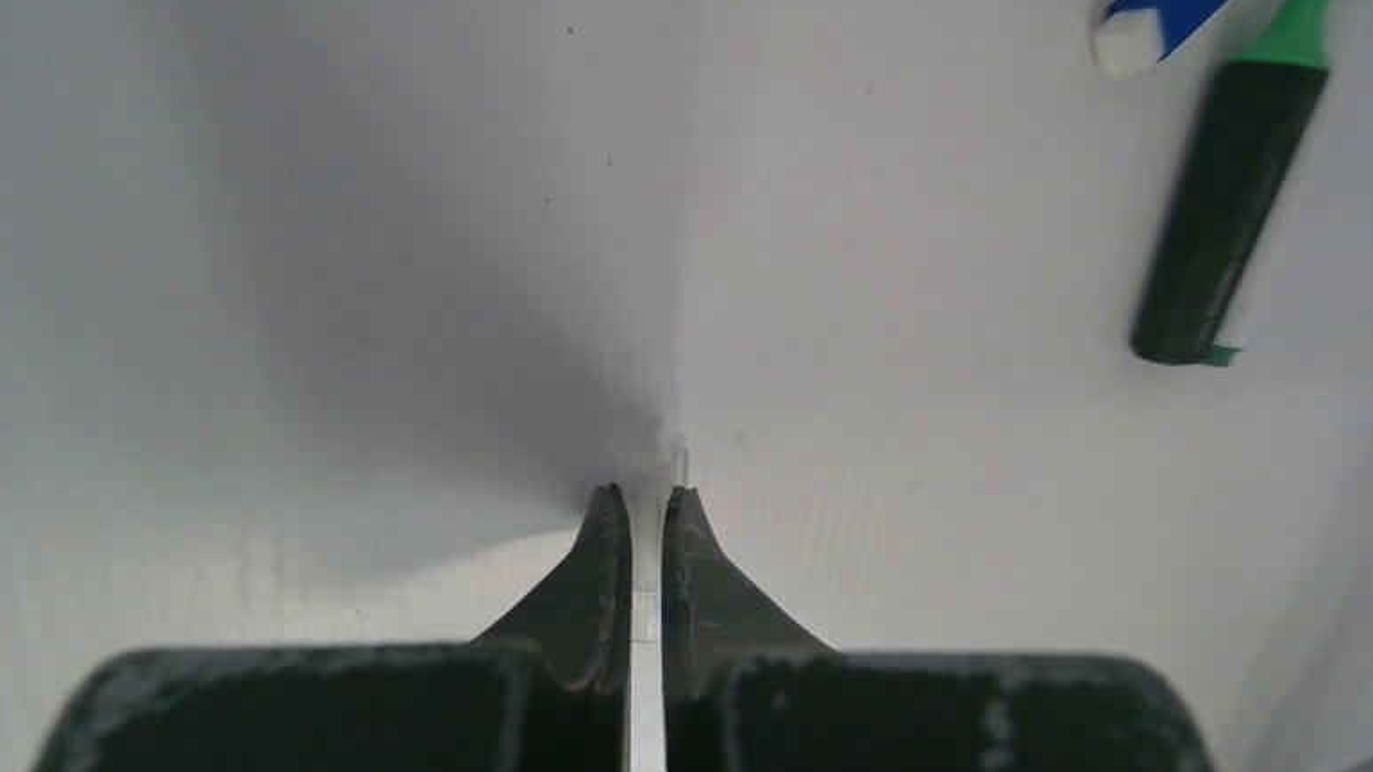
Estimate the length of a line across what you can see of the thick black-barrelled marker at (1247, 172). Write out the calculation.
True size ≈ 2.3 cm
Edge pixels: (1189, 153), (1281, 183)
Apparent size = √((1281 - 1189)² + (183 - 153)²) = 97 px
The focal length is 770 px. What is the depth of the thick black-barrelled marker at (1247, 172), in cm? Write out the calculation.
Depth = focal length · true size / apparent size = 770 · 2.3 / 97 = 18.3 cm
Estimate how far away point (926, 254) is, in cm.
16.5
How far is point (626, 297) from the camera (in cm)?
13.8
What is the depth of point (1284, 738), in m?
0.375
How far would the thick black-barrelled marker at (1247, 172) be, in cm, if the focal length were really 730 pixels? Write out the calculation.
Depth = focal length · true size / apparent size = 730 · 2.3 / 97 = 17.3 cm
